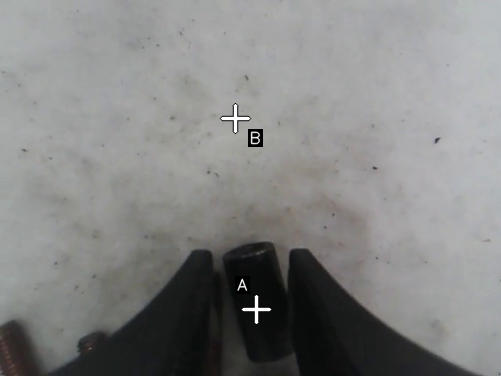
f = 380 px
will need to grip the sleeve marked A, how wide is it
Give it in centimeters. Probably around 1.6cm.
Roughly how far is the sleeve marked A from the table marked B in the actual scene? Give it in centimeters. approx 6.2cm
